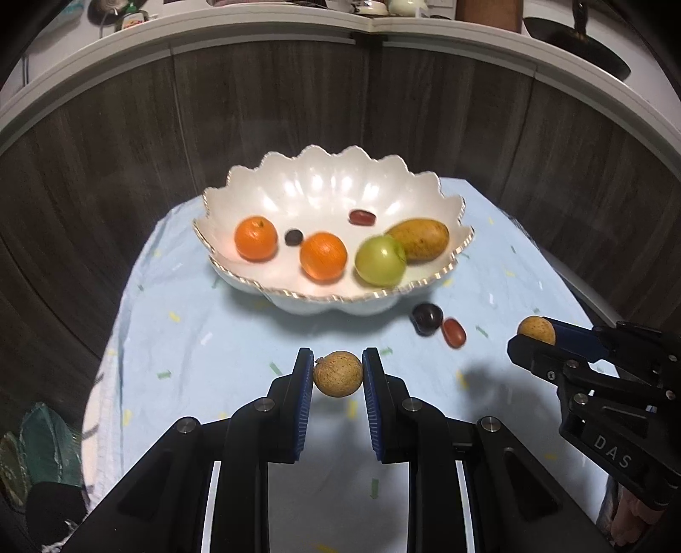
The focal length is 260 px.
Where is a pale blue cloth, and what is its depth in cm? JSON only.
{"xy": [195, 346], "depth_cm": 19.9}
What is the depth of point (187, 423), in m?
0.062
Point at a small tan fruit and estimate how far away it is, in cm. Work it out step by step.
Location: (336, 373)
Endpoints: (338, 351), (338, 397)
Apparent size = 397 - 351 = 46 px
Real size ≈ 2.0 cm
Distance = focal length · real size / apparent size = 260 · 2.0 / 46 = 11.3 cm
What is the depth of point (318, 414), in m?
0.172
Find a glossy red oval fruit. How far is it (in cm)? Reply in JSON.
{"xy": [455, 334], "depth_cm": 20.8}
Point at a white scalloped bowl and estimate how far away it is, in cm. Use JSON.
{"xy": [310, 192], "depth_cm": 34.1}
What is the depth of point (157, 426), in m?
0.147
